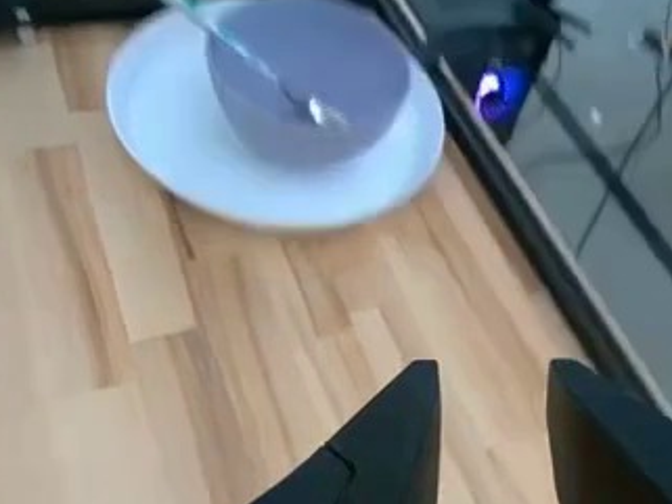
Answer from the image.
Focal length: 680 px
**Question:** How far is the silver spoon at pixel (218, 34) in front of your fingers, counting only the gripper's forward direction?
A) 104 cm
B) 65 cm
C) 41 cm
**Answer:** C)

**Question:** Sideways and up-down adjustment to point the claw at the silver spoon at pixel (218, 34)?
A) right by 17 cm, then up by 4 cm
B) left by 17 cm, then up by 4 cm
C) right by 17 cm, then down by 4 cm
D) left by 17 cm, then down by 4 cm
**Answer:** B)

